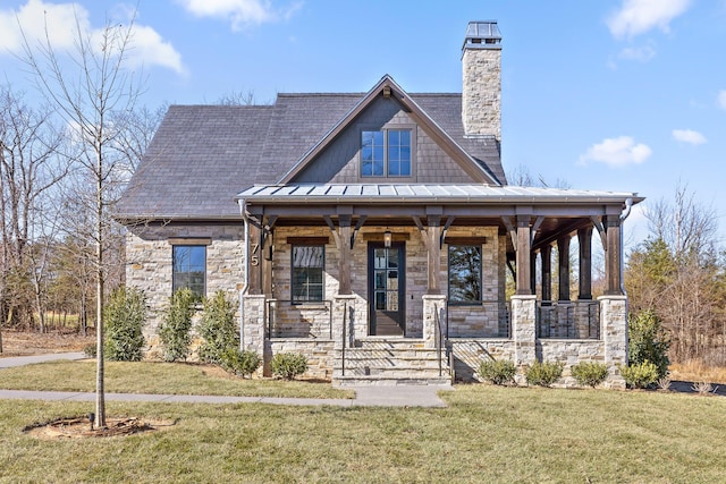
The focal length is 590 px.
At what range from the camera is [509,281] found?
3116 cm

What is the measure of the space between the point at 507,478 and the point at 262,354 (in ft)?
24.7

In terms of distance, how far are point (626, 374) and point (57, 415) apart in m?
10.2

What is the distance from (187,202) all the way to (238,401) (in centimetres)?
816

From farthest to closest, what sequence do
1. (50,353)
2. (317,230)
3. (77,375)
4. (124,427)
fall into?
(50,353)
(317,230)
(77,375)
(124,427)

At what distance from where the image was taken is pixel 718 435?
7.82 metres

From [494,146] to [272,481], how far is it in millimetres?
13259

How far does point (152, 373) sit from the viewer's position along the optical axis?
11.7 meters

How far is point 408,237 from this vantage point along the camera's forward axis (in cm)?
1497

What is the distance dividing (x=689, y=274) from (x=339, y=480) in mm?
21842

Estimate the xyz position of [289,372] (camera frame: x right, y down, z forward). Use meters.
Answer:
(-1.46, 2.60, 11.81)

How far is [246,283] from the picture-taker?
12875 millimetres

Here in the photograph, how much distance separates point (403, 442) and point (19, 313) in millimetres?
24701

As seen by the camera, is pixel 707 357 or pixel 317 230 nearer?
pixel 317 230

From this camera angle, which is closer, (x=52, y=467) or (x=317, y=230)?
(x=52, y=467)

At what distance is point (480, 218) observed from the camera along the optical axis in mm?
14156

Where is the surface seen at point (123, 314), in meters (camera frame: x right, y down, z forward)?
(-5.69, 1.72, 14.05)

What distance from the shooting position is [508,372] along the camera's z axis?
11.7 meters

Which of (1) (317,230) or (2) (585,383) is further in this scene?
(1) (317,230)

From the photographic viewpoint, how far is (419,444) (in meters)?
6.84

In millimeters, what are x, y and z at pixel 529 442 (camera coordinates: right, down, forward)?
(1968, 2378, 7020)

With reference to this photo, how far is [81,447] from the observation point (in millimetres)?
6402

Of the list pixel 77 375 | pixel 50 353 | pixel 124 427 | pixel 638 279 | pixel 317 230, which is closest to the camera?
pixel 124 427
